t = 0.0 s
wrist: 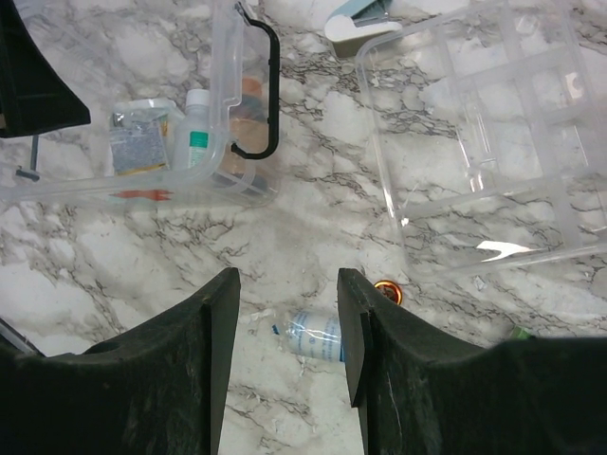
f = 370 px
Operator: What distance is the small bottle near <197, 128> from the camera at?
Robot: 0.328 m.
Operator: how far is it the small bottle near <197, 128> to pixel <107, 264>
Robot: 0.184 m.
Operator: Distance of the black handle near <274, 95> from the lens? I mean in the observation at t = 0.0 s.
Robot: 0.284 m.
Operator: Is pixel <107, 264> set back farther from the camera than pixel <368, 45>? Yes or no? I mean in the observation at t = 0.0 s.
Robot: Yes.
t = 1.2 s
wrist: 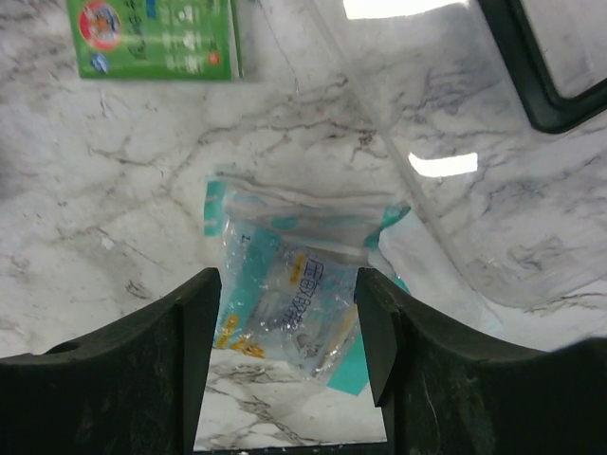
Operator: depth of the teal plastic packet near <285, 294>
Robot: 0.176 m.
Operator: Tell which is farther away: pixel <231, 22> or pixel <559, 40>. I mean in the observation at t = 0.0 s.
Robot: Pixel <559, 40>.
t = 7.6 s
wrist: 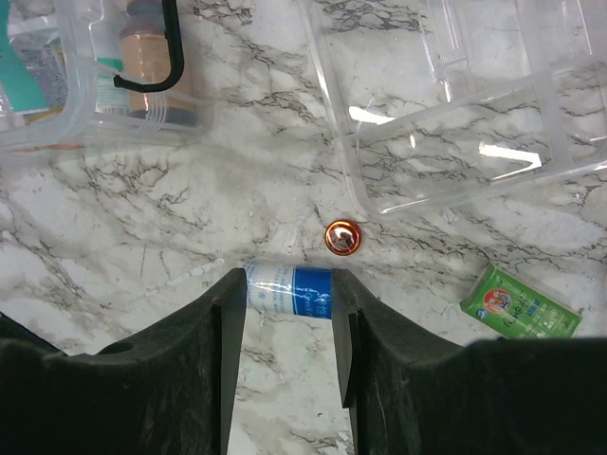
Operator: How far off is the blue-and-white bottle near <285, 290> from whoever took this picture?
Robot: 0.253 m.
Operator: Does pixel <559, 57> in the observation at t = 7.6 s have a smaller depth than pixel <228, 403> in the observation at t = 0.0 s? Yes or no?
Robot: Yes.
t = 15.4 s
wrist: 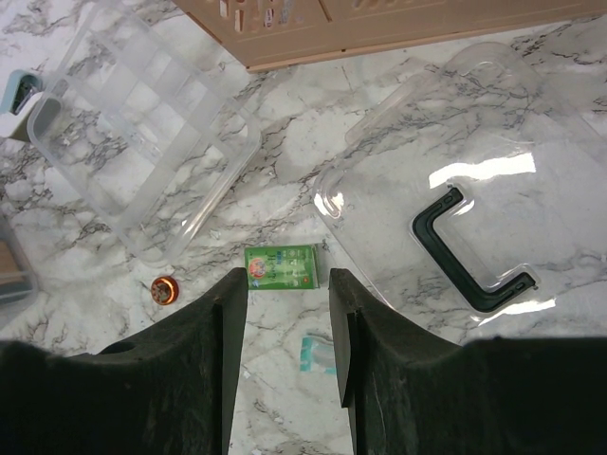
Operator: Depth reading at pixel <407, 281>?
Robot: 0.276 m.
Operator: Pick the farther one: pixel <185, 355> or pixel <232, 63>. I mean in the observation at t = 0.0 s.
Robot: Pixel <232, 63>.
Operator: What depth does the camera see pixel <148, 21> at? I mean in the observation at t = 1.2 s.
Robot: 0.124 m.
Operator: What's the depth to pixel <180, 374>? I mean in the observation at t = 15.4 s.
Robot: 0.065 m.
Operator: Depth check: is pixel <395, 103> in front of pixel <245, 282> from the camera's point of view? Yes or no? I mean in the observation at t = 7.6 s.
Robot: No.
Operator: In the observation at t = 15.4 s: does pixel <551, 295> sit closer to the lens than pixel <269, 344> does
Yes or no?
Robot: Yes.
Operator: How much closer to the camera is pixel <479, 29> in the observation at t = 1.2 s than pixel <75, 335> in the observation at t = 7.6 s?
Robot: 0.228 m.
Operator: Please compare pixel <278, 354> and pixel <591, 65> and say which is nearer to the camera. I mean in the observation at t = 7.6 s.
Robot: Pixel <591, 65>.
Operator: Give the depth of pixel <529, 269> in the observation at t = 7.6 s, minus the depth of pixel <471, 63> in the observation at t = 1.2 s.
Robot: 0.088 m.
